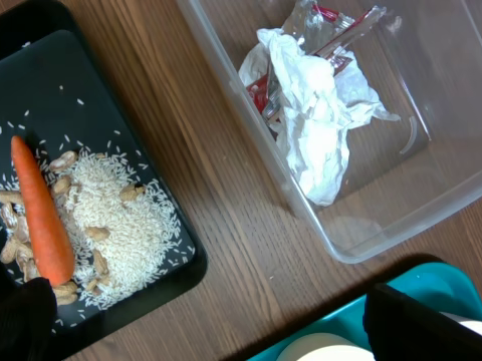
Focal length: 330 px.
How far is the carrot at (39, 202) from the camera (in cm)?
29.2
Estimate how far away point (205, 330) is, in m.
0.323
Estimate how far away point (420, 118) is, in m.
0.320
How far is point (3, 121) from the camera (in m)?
0.294
